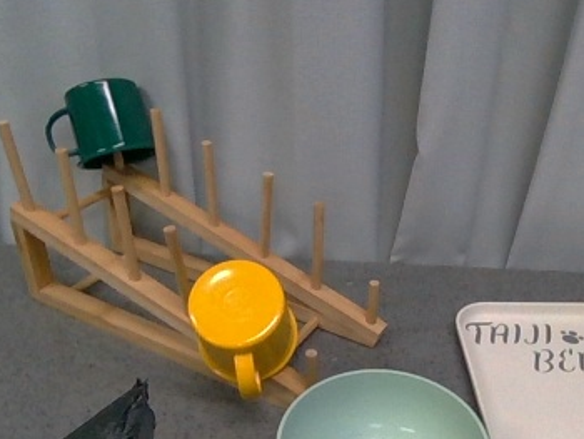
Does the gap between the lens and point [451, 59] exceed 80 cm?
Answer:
no
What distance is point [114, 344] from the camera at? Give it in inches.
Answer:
about 23.3 in
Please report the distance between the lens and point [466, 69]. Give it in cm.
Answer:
about 60.0 cm
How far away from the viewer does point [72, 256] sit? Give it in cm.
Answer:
about 58.0 cm
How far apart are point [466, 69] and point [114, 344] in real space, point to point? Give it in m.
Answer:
about 0.395 m
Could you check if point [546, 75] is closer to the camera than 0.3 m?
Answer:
no
